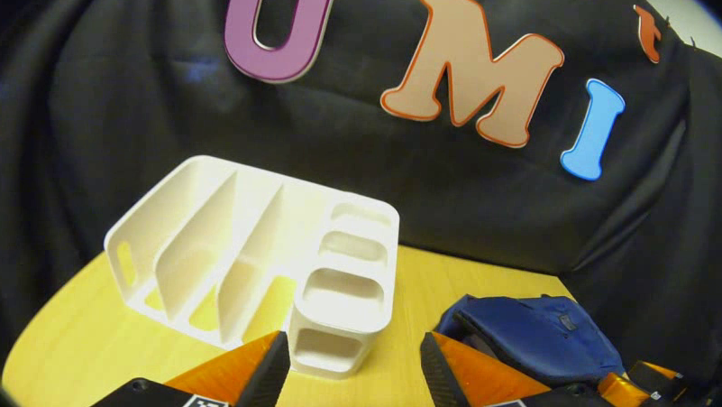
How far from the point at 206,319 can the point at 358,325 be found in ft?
0.811

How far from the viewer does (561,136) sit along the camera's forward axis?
1.631ft

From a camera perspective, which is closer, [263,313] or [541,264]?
[263,313]

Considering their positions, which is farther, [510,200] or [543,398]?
[510,200]

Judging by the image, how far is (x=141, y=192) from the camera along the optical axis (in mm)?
501

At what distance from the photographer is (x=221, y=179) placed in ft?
1.320

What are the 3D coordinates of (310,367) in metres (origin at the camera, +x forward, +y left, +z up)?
(0.281, 0.060, -0.215)

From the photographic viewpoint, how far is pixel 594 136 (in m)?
0.489

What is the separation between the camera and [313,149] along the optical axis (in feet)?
1.682

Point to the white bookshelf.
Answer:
(254,259)

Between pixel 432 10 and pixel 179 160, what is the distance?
57.5 centimetres

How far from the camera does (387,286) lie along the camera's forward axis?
11.61 inches

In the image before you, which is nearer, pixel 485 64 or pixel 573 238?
pixel 485 64

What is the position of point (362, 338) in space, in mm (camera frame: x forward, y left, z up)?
(245, -1, -145)

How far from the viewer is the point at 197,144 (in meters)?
0.496

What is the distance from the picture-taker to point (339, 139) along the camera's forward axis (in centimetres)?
50.5

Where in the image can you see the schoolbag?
(534, 336)

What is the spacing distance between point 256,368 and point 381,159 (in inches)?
18.67

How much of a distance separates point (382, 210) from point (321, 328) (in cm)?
22.1
